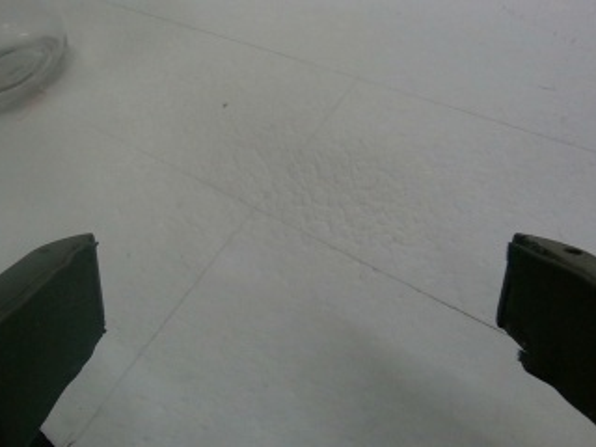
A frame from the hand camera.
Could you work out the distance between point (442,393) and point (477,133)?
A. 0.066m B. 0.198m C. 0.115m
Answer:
C. 0.115m
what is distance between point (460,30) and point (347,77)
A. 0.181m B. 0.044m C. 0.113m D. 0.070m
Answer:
D. 0.070m
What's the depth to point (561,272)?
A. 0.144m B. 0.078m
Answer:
B. 0.078m
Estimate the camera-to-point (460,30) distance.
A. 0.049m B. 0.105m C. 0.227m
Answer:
C. 0.227m
